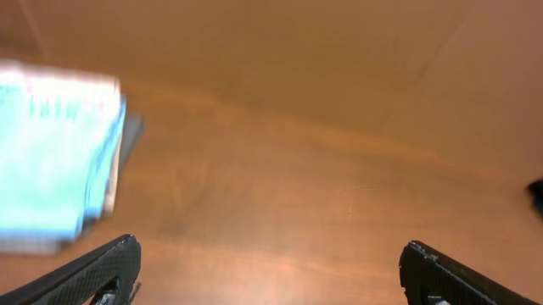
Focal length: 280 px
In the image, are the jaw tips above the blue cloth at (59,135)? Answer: no
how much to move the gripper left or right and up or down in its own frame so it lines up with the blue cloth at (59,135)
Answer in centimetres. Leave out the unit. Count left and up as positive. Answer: 29.6, -7.3
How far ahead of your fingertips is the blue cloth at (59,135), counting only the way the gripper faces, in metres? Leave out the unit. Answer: 0.280
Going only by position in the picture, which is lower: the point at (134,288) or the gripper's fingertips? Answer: the point at (134,288)
